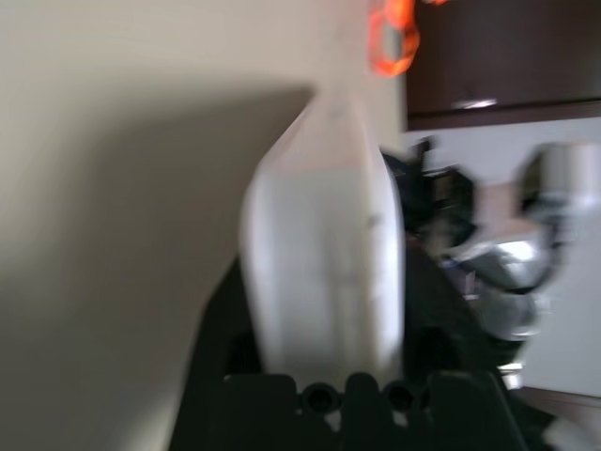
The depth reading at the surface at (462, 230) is twenty-nine centimetres.
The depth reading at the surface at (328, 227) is seven centimetres.
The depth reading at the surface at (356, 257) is seven centimetres.
